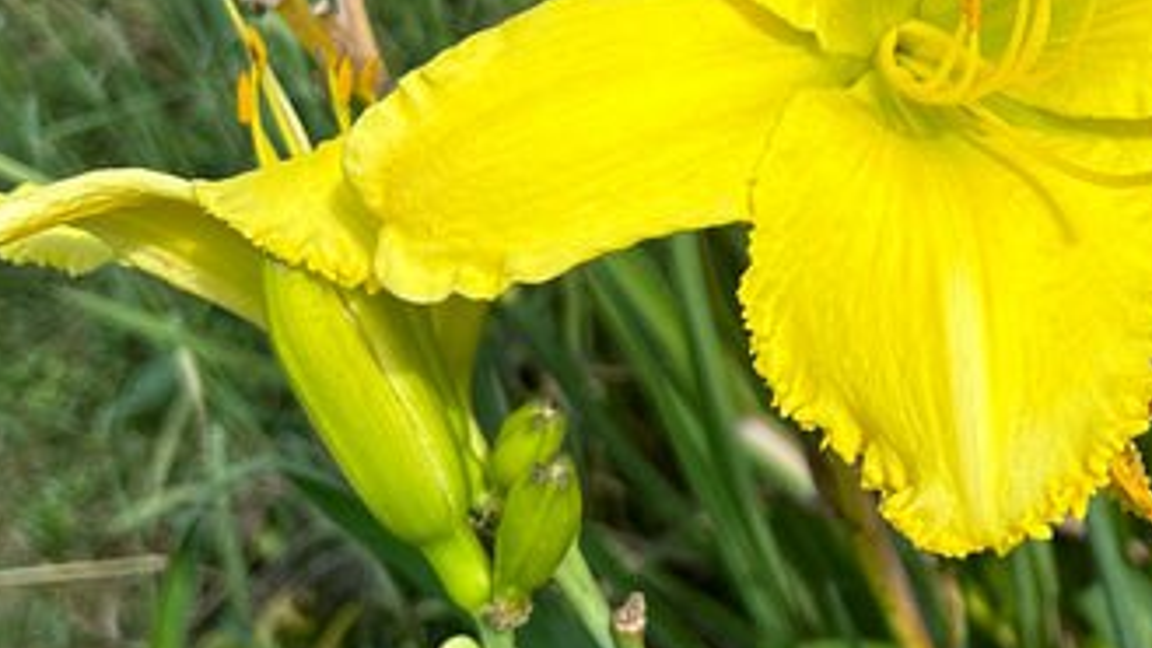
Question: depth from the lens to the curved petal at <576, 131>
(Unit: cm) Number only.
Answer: 28.3

